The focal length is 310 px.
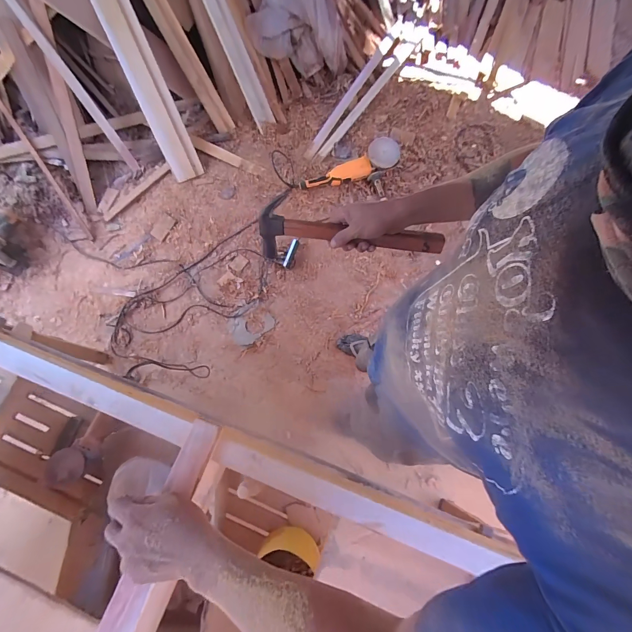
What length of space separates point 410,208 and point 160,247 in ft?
4.707

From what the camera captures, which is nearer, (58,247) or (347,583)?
(347,583)

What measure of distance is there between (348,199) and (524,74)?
136.3cm

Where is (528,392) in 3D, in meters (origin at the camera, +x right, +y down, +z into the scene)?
(0.132, 0.048, 0.194)

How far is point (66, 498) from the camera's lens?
833mm

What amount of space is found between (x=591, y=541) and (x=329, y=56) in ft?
7.401

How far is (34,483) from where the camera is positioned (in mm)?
868

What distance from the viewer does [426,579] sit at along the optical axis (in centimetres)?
50.3

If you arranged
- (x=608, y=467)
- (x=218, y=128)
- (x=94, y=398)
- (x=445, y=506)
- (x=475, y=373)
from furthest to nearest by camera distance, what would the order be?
1. (x=218, y=128)
2. (x=445, y=506)
3. (x=94, y=398)
4. (x=475, y=373)
5. (x=608, y=467)

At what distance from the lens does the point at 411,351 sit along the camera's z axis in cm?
36.6

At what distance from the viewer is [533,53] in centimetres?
188.9

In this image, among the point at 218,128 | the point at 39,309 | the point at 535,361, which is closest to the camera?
the point at 535,361

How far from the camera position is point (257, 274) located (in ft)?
4.959

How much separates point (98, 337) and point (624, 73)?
5.764 feet

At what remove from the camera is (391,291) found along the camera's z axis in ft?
4.916

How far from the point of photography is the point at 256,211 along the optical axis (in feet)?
5.129

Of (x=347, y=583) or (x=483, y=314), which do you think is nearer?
(x=483, y=314)

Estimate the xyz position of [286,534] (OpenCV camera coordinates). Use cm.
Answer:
(-7.4, 54.6, 78.1)

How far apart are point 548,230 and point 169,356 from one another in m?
1.447

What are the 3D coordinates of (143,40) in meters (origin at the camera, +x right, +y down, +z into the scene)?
(-0.836, -1.334, 1.514)

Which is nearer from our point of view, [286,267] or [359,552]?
[359,552]

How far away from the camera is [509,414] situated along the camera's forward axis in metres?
0.205

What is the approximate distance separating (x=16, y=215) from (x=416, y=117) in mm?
2124
